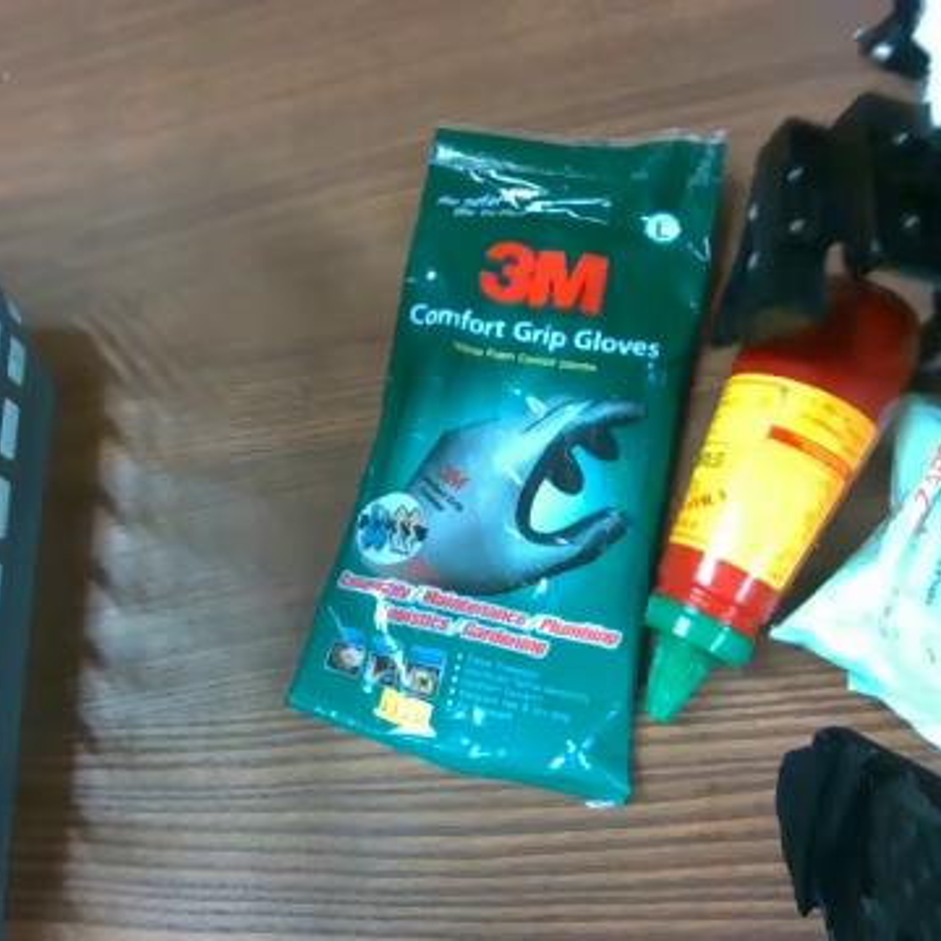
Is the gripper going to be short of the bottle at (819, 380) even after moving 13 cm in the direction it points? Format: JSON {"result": true}
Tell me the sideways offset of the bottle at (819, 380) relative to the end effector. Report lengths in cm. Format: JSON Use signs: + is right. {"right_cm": 14.9}
